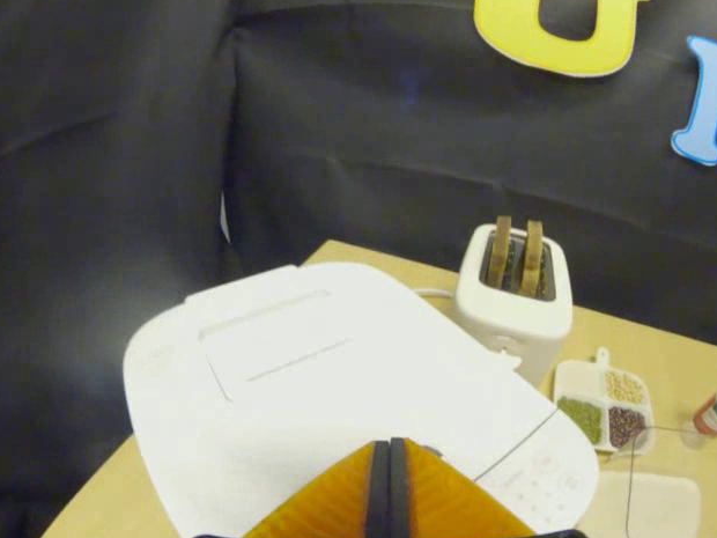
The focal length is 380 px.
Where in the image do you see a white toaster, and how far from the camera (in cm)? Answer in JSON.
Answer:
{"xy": [516, 296], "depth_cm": 37.5}

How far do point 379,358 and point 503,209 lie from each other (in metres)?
0.588

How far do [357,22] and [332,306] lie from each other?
2.299ft

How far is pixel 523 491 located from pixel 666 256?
29.00 inches

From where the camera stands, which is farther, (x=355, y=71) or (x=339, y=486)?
(x=355, y=71)

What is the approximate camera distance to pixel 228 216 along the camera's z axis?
3.482ft

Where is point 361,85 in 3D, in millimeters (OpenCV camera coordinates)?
(0, -441, 693)

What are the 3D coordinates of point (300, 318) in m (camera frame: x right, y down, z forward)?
(-0.045, 0.043, 0.277)

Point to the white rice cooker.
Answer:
(324, 384)

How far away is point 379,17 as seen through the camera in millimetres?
593

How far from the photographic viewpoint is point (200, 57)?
0.644 metres

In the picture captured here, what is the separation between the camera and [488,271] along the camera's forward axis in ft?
1.387

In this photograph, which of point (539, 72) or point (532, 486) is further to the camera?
point (539, 72)

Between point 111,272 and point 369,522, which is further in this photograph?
point 111,272

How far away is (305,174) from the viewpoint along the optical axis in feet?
2.854

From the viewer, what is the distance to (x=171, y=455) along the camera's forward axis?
0.534 ft

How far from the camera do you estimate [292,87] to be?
754 mm

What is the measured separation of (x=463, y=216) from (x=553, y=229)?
197 millimetres

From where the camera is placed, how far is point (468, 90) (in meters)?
0.618
